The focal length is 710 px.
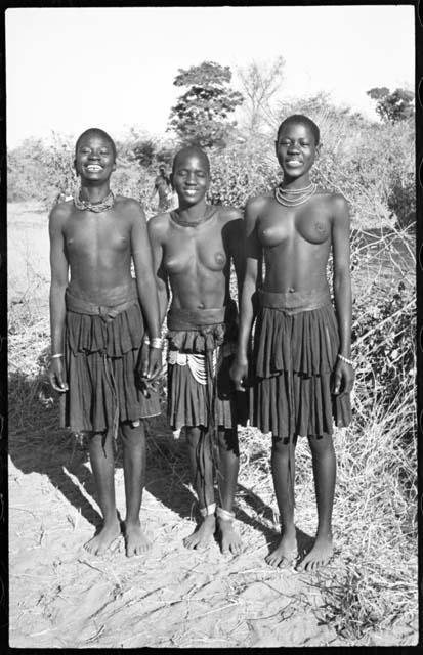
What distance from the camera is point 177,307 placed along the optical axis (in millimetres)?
3025

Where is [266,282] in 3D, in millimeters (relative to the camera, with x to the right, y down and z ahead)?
(217, -175, 2797)

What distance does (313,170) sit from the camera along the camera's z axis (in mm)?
6629

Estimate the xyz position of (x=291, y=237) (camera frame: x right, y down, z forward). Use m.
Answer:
(0.30, -0.34, 2.71)

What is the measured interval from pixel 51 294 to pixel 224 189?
227 inches

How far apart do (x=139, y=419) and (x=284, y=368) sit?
700 millimetres

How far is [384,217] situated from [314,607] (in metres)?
2.95

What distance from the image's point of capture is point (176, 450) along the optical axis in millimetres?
4109

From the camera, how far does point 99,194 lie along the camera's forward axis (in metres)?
2.90

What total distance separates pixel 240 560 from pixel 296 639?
53 cm

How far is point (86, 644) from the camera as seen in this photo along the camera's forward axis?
262 centimetres

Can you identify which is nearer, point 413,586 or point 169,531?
point 413,586

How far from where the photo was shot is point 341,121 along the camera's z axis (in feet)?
31.6

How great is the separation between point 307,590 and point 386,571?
13.3 inches

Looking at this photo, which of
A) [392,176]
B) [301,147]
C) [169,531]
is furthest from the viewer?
[392,176]

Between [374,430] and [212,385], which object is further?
[374,430]

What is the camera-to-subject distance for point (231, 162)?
9.80 meters

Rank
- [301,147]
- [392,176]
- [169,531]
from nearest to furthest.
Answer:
[301,147], [169,531], [392,176]

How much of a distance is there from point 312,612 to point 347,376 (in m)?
0.90

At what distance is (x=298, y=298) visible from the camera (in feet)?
8.97

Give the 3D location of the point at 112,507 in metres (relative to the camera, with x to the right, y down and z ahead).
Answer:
(-0.45, 0.81, 3.21)

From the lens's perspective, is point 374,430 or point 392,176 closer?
point 374,430

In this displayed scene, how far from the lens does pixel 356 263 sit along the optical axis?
454 centimetres
